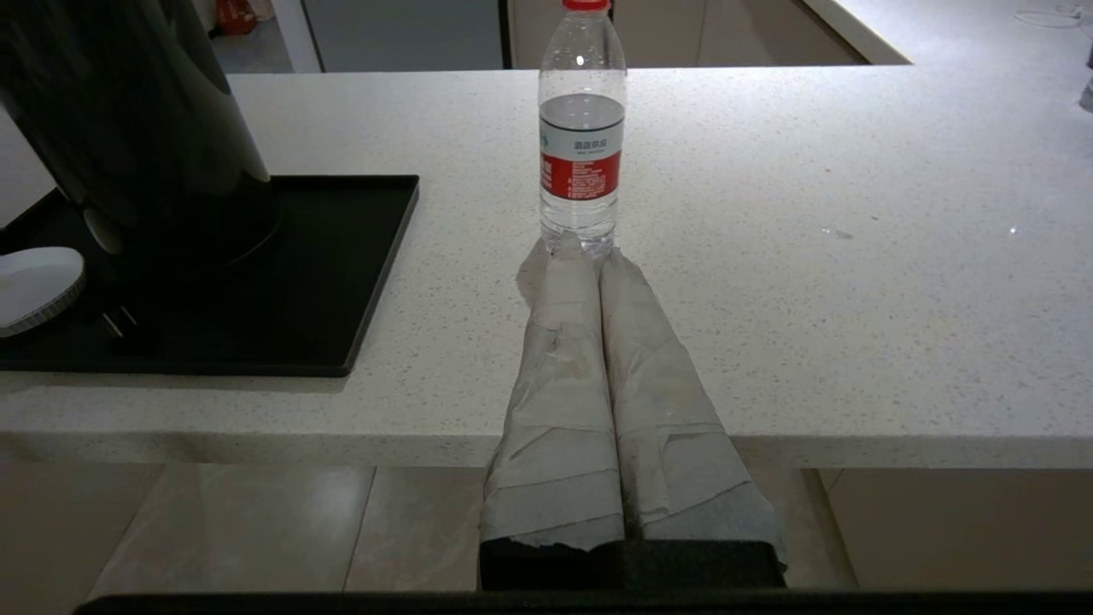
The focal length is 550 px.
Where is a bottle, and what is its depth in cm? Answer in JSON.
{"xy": [582, 73], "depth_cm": 36.9}
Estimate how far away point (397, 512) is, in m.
1.152
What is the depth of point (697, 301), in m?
0.429
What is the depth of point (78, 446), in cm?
36.0
